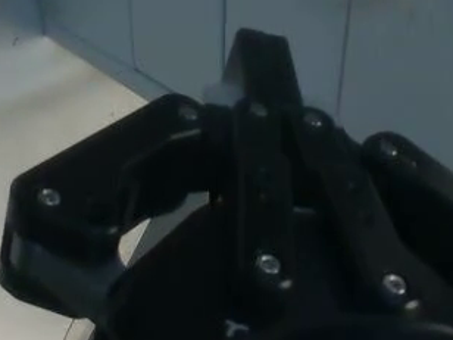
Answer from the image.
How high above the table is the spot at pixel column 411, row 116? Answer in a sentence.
Its height is 11.4 inches.
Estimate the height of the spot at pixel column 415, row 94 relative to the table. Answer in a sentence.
It's 11.4 inches up.
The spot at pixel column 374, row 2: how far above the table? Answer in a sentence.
Its height is 10.4 inches.
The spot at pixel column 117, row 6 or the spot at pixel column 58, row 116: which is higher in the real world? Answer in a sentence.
It's the spot at pixel column 117, row 6.
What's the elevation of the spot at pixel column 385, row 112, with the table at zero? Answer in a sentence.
It's 10.9 inches up.
